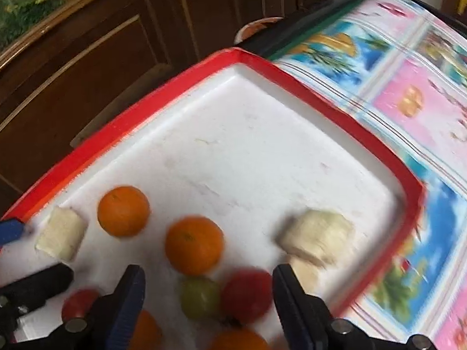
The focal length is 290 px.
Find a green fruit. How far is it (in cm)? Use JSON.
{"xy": [198, 292], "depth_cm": 15.2}
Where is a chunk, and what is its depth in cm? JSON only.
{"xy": [62, 234], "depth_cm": 17.5}
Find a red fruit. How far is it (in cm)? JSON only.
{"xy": [247, 292], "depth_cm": 14.2}
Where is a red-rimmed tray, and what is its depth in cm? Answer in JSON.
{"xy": [234, 142], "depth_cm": 21.3}
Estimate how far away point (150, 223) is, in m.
0.195
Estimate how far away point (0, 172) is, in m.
0.703
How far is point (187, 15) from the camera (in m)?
0.891
